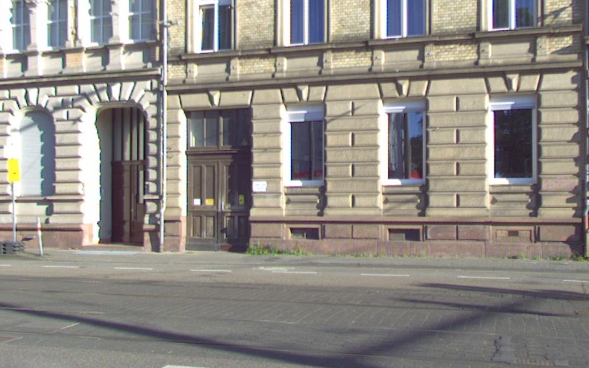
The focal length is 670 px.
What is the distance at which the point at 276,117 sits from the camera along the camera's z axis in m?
17.8

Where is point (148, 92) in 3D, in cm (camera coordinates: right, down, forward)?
(-415, -252, 1902)

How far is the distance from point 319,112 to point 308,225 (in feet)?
9.53

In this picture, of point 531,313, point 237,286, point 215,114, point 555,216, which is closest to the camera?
point 531,313

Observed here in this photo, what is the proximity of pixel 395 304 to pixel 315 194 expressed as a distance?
26.6 ft

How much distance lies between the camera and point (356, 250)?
16977 mm

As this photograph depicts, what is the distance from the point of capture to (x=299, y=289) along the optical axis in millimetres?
11405

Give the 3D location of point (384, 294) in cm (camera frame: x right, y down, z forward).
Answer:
(144, 172, 1067)

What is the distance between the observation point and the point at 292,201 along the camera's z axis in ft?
58.0

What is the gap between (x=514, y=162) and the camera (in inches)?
856

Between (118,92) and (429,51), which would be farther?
(118,92)

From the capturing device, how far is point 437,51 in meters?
16.6

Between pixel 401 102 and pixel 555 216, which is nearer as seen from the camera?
pixel 555 216

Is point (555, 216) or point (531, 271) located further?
point (555, 216)

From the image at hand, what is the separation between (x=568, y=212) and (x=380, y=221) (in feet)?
14.5

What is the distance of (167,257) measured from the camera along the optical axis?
59.1 feet

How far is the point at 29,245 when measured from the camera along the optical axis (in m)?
20.0

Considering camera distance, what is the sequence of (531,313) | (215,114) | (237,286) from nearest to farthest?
1. (531,313)
2. (237,286)
3. (215,114)

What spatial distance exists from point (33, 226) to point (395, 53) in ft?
38.5

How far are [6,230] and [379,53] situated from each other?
12.3m

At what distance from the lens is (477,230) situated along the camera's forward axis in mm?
16163

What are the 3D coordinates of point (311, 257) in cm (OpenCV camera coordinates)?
(44, 182, 1689)

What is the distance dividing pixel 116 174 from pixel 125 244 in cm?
228
